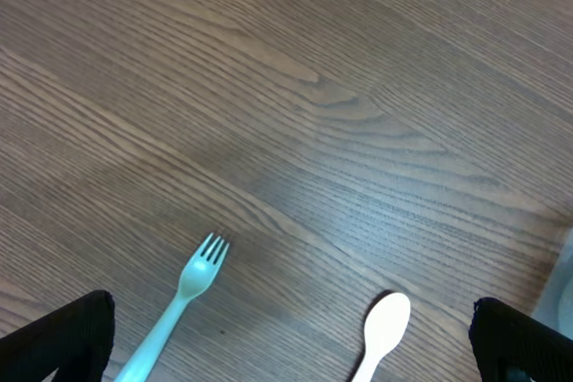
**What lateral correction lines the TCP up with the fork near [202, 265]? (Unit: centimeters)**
left: 7.5

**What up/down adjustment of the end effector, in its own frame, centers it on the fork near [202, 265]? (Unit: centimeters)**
down: 12.1

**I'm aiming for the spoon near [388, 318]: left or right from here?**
right

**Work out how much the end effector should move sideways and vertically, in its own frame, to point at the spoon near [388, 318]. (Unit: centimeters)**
right: 7.8, then down: 16.5

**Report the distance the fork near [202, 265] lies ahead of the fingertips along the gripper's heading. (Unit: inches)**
6.5

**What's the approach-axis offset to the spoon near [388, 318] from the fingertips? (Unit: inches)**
6.0

